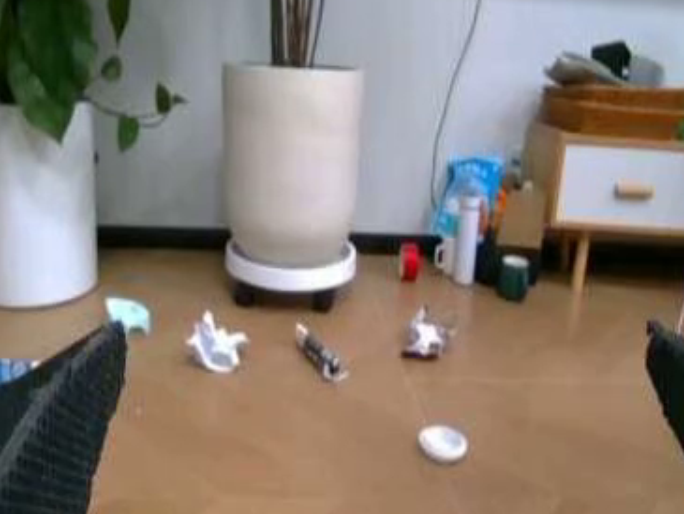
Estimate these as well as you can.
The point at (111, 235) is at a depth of 2123mm.
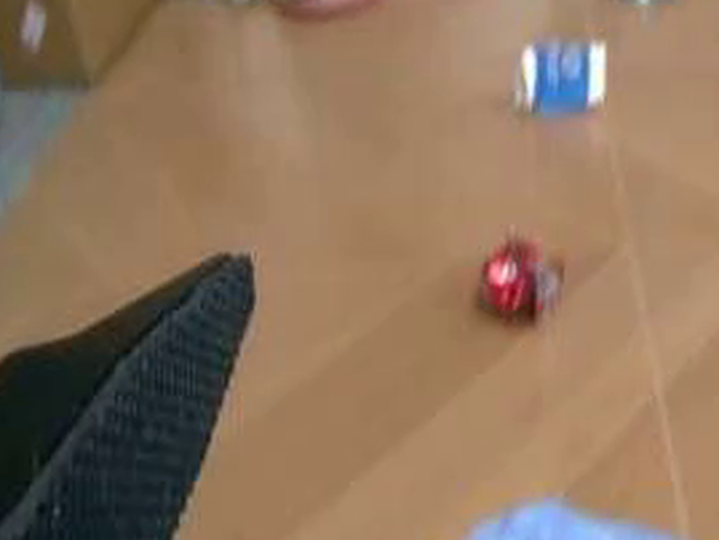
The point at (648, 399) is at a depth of 786mm.
